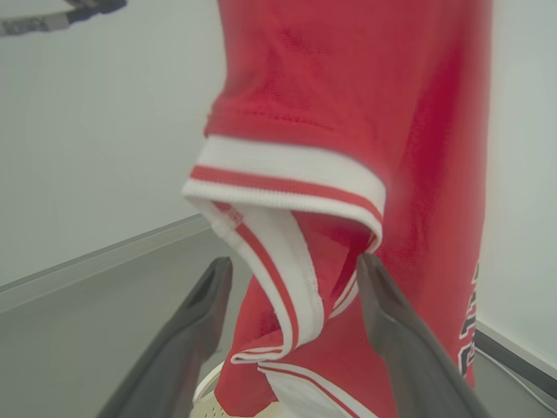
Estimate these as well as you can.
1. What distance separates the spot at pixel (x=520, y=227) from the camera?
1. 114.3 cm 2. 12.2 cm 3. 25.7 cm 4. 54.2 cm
4.
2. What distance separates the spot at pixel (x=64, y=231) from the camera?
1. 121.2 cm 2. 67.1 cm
2.
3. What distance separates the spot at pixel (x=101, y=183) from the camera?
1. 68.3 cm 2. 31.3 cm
1.
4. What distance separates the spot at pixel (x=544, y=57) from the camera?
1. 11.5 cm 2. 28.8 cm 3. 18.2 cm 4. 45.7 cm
4.
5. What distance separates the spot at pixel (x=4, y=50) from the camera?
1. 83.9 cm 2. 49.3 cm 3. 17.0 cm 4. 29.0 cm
2.
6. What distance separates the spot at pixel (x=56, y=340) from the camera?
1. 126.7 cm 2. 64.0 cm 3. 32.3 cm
2.
